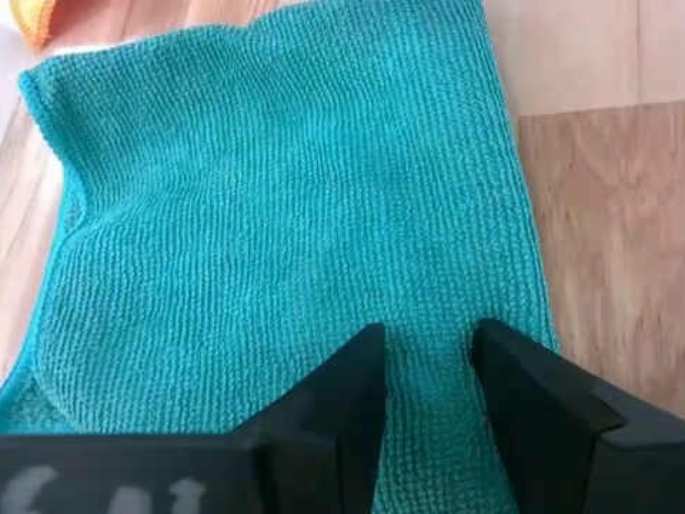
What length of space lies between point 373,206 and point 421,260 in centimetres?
2.0

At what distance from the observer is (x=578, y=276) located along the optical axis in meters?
0.102

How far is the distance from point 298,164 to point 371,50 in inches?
1.57

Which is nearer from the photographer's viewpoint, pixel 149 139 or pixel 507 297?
pixel 507 297

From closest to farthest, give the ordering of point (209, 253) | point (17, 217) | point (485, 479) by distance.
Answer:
point (485, 479) → point (209, 253) → point (17, 217)

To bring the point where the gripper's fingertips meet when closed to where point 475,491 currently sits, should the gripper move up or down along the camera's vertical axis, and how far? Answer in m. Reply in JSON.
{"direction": "down", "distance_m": 0.030}

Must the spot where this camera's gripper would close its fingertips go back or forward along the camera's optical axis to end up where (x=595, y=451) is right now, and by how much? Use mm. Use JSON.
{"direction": "back", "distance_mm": 54}

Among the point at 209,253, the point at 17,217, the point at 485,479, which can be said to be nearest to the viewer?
the point at 485,479

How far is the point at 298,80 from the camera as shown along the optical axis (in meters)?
0.140

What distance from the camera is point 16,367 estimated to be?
0.452 feet

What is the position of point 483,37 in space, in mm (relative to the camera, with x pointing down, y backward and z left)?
(-61, -125, -39)

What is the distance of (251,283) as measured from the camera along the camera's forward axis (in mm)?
127

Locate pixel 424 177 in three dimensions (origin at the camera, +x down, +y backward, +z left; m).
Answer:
(-0.021, -0.118, -0.021)

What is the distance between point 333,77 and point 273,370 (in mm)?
85

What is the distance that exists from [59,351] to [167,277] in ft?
0.110

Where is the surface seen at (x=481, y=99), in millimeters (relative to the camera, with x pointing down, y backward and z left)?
(-42, -120, -37)

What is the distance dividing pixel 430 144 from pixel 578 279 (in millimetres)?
50

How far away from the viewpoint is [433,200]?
0.116 meters

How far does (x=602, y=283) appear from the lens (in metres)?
0.099

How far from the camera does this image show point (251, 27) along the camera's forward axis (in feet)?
0.476

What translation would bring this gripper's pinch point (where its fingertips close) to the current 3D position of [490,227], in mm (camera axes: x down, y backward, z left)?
(-27, -2, -15)

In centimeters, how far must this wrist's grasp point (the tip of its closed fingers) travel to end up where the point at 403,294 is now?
1.3

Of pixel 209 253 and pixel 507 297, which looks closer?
pixel 507 297

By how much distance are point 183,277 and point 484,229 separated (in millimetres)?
82

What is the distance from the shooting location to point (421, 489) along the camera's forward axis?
0.097 meters

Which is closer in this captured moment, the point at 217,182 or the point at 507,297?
the point at 507,297

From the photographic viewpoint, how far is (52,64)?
5.92 inches
